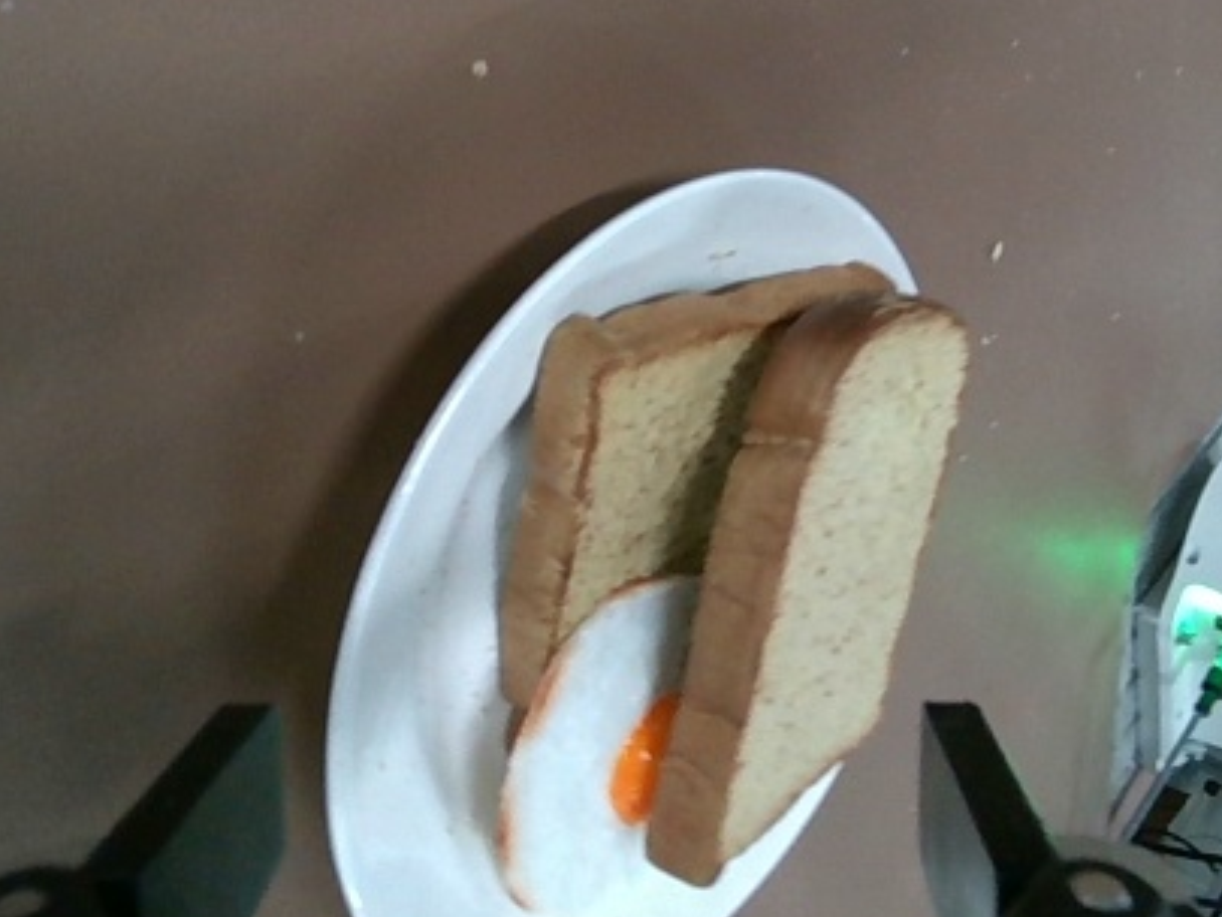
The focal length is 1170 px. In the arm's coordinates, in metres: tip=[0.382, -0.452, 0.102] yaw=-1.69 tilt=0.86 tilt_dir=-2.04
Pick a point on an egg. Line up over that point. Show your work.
Egg: pixel (583, 764)
Spot straight below the gripper: (224, 490)
Error right in the picture ≈ 0.063 m
Error up in the picture ≈ -0.093 m
Picture right, in the arm's axes = (cos(yaw), sin(yaw)) = (cos(-1.69), sin(-1.69)) = (-0.119, -0.993)
Picture up, in the arm's axes = (-sin(yaw), cos(yaw)) = (0.993, -0.119)
Move = error right · picture right + error up · picture up = 0.063 · (-0.119, -0.993) + (-0.093) · (0.993, -0.119) = (-0.100, -0.051) m
Target = tip + move = (0.382, -0.452) + (-0.100, -0.051) = (0.282, -0.503) m
Length of the move = √((-0.100)² + (-0.051)²) = 0.112 m
Lined up before the move (within 0.02 m)? 0.112 ≥ 0.02, so no
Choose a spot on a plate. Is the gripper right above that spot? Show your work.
Plate: pixel (414, 734)
Spot straight below the gripper: (224, 490)
Error right in the picture ≈ 0.026 m
Error up in the picture ≈ -0.069 m
Picture right, in the arm's axes = (cos(yaw), sin(yaw)) = (cos(-1.69), sin(-1.69)) = (-0.119, -0.993)
Picture up, in the arm's axes = (-sin(yaw), cos(yaw)) = (0.993, -0.119)
Move = error right · picture right + error up · picture up = 0.026 · (-0.119, -0.993) + (-0.069) · (0.993, -0.119) = (-0.072, -0.018) m
Target = tip + move = (0.382, -0.452) + (-0.072, -0.018) = (0.310, -0.470) m
Length of the move = √((-0.072)² + (-0.018)²) = 0.074 m
Lined up (within 0.02 m)? 0.074 ≥ 0.02, so no
